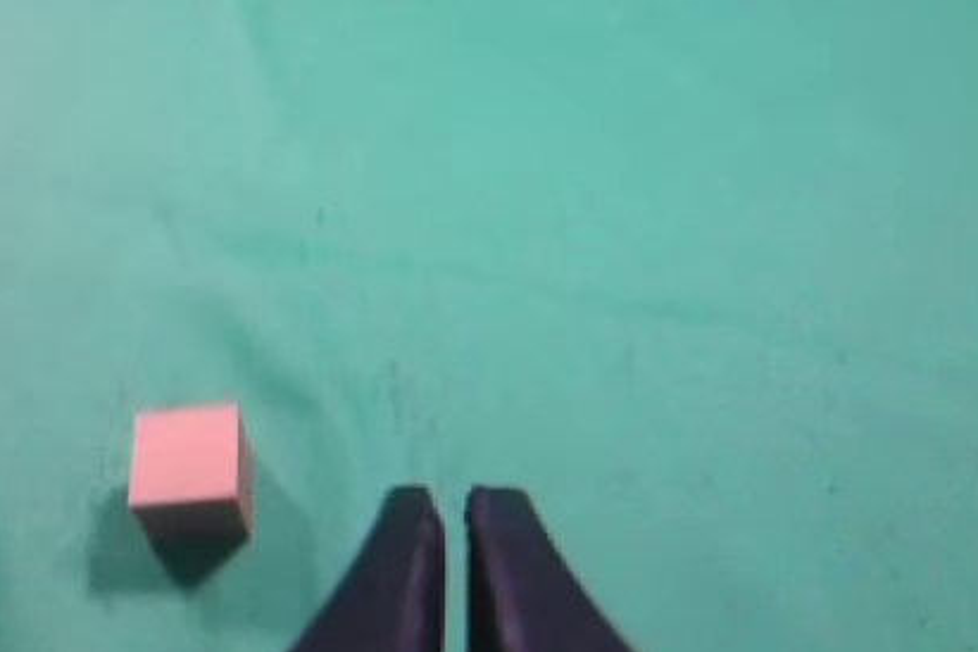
Input: How much space is there between your fingertips and the cube block @ (189, 467)? Report lengths in inches. Just the number.
Output: 8.2
